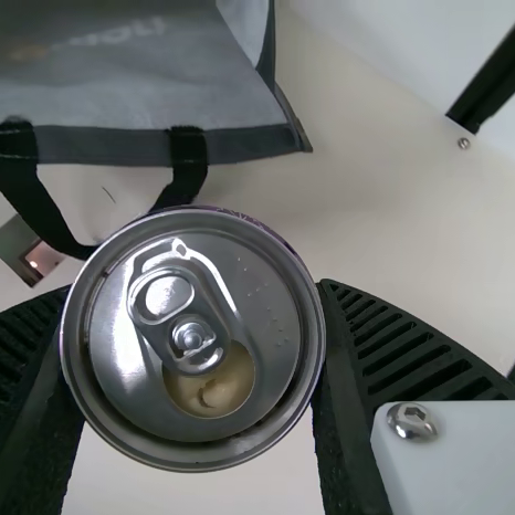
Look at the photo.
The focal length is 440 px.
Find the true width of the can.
Approx. 55 millimetres
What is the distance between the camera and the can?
Approx. 86 millimetres
